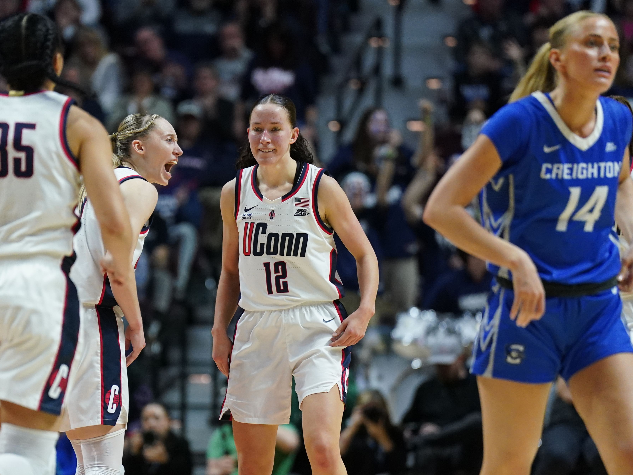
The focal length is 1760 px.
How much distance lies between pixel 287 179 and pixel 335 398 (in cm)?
134

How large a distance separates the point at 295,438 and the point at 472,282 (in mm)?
3321

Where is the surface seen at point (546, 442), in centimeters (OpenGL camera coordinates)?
(180, -160, -1380)

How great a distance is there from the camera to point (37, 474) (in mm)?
6569

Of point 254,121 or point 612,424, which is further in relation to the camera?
point 254,121

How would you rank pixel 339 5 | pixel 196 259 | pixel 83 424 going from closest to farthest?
pixel 83 424 → pixel 196 259 → pixel 339 5

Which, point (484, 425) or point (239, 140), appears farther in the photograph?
point (239, 140)

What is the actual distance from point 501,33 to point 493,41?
0.13m

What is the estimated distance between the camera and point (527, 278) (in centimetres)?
683

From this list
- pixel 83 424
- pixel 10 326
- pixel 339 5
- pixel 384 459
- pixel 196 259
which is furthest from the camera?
pixel 339 5

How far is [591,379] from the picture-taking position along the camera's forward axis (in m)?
7.14

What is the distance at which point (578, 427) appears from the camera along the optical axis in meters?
14.0

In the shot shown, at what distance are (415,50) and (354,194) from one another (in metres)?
7.76

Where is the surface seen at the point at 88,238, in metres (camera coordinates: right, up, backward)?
(-1.13, -0.01, -8.73)

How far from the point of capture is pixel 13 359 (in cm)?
648

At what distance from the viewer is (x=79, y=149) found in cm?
681

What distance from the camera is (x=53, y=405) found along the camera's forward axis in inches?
258

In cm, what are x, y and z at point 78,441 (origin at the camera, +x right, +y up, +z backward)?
(-116, -100, -863)

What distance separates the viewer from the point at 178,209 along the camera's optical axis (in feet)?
65.8

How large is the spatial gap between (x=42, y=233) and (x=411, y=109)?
18028 millimetres

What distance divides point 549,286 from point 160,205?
13.2 metres

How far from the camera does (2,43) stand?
6.86m

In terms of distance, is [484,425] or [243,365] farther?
[243,365]
